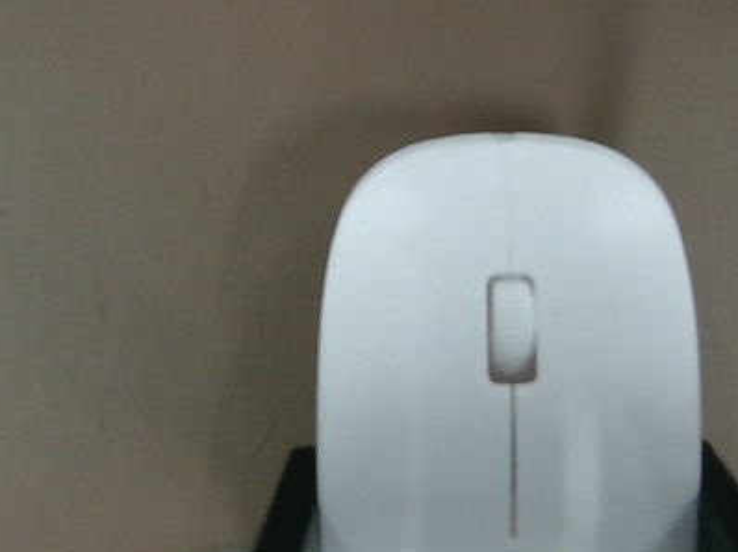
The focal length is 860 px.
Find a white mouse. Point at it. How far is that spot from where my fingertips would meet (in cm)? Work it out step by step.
Where the fingertips would meet: pixel (497, 486), depth ~ 16.0 cm
White mouse: pixel (510, 439), depth ~ 13.4 cm
Ahead = object depth - fingertip depth = 13.4 - 16.0 = -2.6 cm
Right of the fingertips ~ 0.0 cm
Down from the fingertips ~ -1.7 cm
Straight-line distance = sqrt(ahead**2 + right**2 + down**2) = sqrt((-2.6)**2 + 0.0**2 + (-1.7)**2) = 3.1 cm
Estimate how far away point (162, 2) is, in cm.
14.7
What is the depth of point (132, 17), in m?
0.15
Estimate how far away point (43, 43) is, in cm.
14.8
